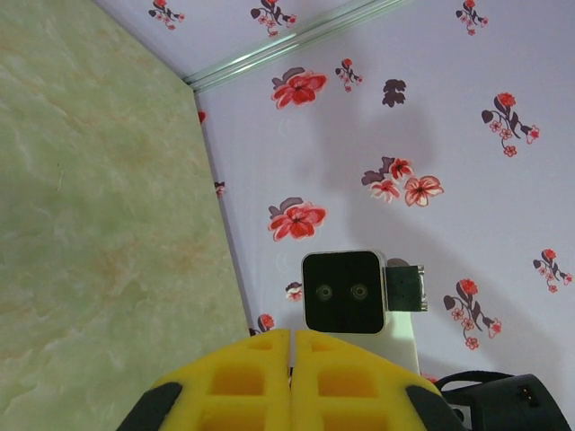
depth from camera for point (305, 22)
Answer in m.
Roughly 0.720m
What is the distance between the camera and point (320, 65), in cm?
Roughly 73.1cm
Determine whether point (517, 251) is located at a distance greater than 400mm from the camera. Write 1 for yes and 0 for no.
1
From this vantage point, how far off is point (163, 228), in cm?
Roughly 49.4cm
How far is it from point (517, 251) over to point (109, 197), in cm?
Roughly 63.6cm
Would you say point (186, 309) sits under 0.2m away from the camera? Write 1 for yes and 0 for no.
0
